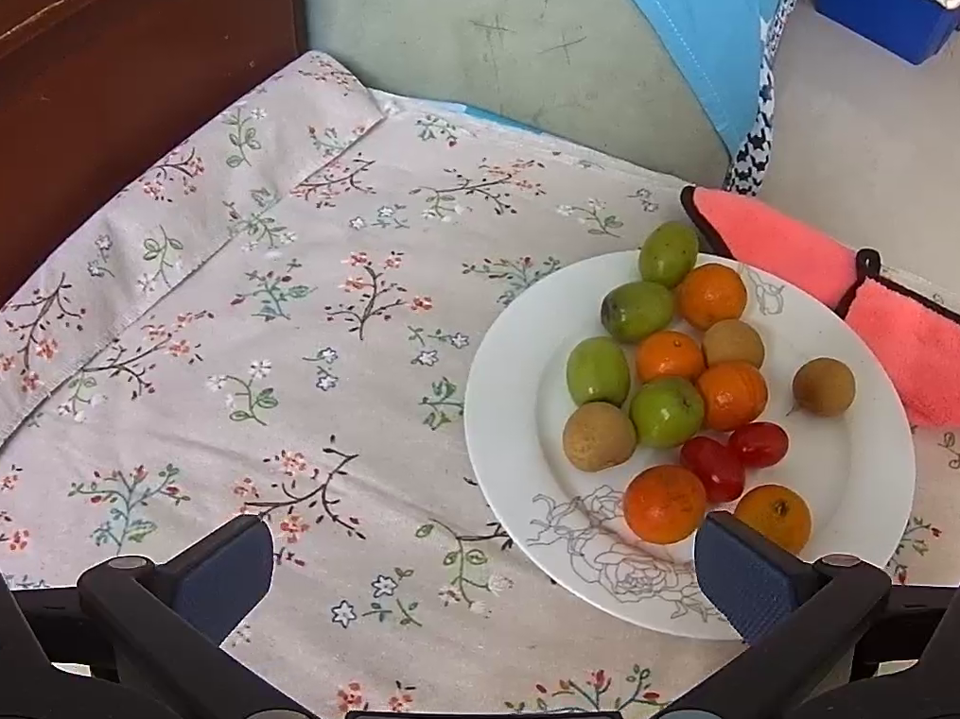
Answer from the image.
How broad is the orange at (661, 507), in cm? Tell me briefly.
The orange at (661, 507): about 3.1 centimetres.

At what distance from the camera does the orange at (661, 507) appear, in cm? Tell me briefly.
Looks like 24.8 centimetres.

